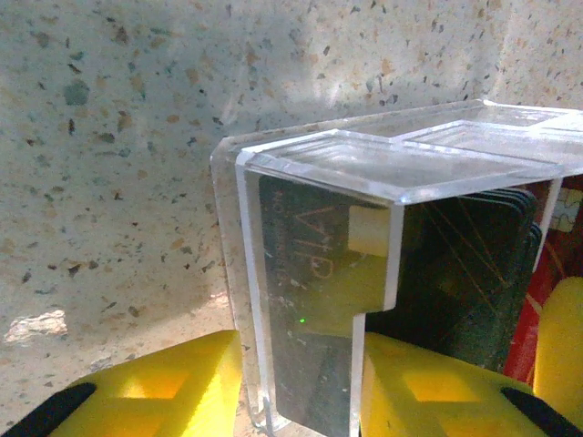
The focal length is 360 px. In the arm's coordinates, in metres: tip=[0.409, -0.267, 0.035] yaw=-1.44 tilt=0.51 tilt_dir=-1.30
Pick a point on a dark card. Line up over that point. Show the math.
Dark card: at (310, 273)
Going straight down, the gripper lands at: (287, 336)
Error right in the image ≈ 0.005 m
Error up in the image ≈ 0.021 m
Image right, in the arm's axes = (cos(yaw), sin(yaw)) = (cos(-1.44), sin(-1.44)) = (0.130, -0.991)
Image up, in the arm's axes = (-sin(yaw), cos(yaw)) = (0.991, 0.130)
Move = error right × image right + error up × image up = 0.005 × (0.130, -0.991) + 0.021 × (0.991, 0.130) = (0.021, -0.002) m
New position = tip + move = (0.409, -0.267) + (0.021, -0.002) = (0.430, -0.269) m
Length of the move = √(0.021² + (-0.002)²) = 0.021 m
Lined up before moving (within 0.02 m)? 0.021 ≥ 0.02, so no
